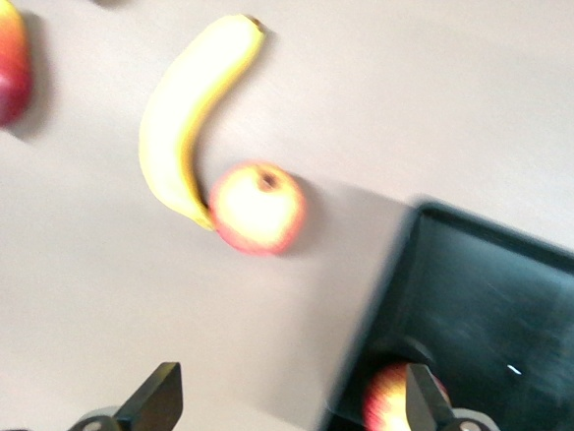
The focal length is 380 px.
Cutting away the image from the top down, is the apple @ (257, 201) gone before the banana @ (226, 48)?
no
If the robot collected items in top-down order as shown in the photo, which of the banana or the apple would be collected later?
the apple
